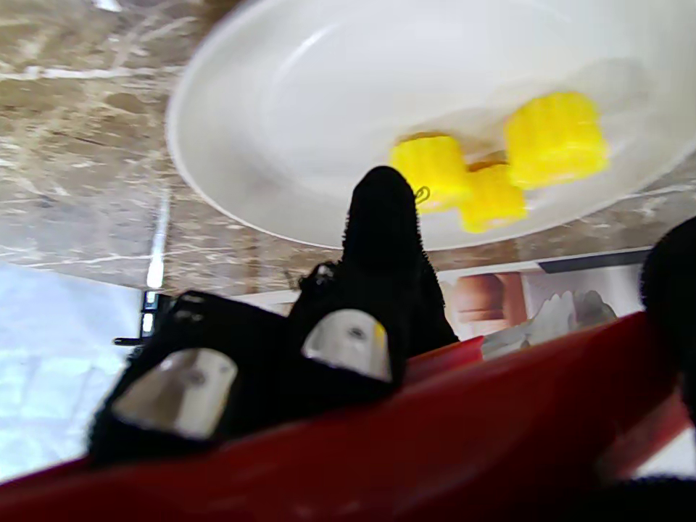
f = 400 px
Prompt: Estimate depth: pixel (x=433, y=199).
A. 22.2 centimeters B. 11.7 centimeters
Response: A

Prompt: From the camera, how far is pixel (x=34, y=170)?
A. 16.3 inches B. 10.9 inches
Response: B

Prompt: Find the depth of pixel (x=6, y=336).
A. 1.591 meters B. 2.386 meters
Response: B

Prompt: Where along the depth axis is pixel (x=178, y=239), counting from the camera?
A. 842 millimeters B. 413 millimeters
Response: B

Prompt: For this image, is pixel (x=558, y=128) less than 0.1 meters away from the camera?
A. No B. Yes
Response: A

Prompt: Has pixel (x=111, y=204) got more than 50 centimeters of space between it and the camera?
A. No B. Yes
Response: A

